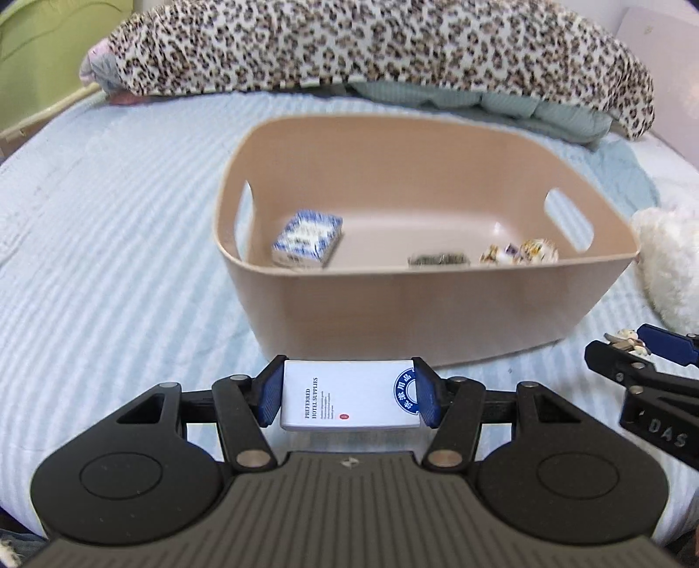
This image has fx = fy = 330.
Point to a blue striped bedspread. Answer "not visible" if you can't see it. x=109, y=262
Range to the blue-and-white patterned box? Answer "not visible" if you can't see it. About 28.3 centimetres.
Who's closer to the camera, the beige bin at x=437, y=315 or the spot at x=218, y=327? Answer "not visible" if you can't see it. The beige bin at x=437, y=315 is closest.
Using depth, how far is the spot at x=501, y=313 from the spot at x=177, y=401? My estimate is 16.5 centimetres.
